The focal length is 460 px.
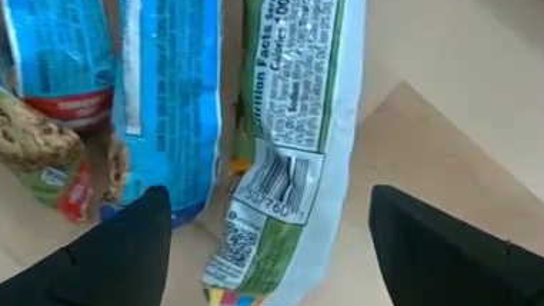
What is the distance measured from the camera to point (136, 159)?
126mm

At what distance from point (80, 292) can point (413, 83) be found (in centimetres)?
11.2

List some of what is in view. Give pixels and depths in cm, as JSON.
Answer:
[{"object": "green-backed bar", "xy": [299, 63], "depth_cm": 11.9}]

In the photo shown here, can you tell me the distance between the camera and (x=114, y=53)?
13.3 cm

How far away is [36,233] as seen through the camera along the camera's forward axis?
15.4 cm

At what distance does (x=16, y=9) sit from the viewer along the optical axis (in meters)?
0.11

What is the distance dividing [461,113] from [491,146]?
13 mm

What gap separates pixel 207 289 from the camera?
0.13 meters

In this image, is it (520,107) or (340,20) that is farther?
(520,107)

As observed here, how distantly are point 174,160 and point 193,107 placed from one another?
0.02m

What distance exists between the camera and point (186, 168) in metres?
0.13

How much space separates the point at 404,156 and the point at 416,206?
50 millimetres

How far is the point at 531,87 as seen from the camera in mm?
139

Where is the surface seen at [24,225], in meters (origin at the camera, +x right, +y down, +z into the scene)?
(-0.084, 0.025, 0.154)

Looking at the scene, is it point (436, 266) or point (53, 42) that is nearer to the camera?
point (436, 266)

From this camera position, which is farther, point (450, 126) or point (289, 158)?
point (450, 126)

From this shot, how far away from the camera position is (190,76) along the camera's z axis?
12.4cm

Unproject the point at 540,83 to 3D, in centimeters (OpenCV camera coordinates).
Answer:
(7.7, -2.0, 13.9)
